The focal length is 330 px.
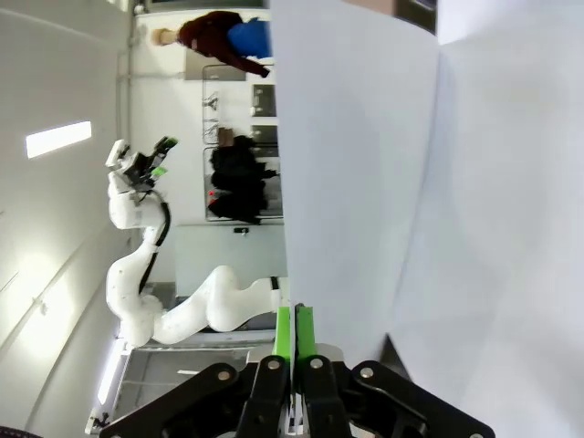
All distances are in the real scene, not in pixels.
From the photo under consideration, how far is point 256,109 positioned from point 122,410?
394.2 centimetres

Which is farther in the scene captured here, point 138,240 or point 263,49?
point 138,240

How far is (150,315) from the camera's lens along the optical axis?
1.014 metres

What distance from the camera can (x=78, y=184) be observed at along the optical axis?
9.053 feet

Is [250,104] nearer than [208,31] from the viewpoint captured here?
No

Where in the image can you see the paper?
[365,182]

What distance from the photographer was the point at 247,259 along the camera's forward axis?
15.926ft

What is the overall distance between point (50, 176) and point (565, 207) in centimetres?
308.1

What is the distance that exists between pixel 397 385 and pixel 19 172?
2.680 metres

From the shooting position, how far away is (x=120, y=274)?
0.939 meters

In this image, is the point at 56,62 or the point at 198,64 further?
the point at 198,64

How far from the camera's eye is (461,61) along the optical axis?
17.5 centimetres

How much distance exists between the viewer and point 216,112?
4041mm

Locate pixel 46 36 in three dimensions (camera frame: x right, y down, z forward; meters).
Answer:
(-2.026, -1.561, 1.777)

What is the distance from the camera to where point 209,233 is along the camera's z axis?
183.39 inches

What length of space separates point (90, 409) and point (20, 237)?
6.291ft

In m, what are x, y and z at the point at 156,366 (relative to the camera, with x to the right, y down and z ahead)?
(-1.659, 1.650, 3.476)

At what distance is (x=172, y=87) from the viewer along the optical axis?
3.839 m
